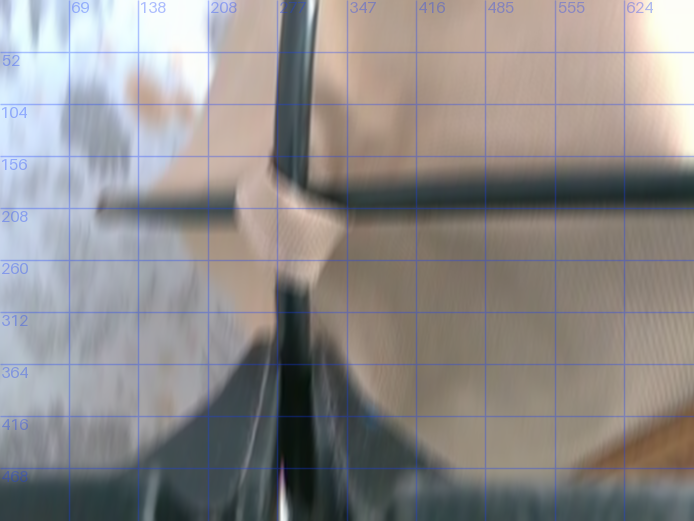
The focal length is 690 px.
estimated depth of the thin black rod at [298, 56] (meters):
0.11
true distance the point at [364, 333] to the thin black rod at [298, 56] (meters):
0.06
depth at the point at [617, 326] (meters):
0.12
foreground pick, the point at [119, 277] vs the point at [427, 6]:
point at [427, 6]
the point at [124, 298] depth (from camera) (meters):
0.39
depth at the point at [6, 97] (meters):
0.35
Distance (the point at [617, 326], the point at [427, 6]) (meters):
0.07
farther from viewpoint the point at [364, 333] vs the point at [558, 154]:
point at [364, 333]
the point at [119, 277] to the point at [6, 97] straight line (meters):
0.11
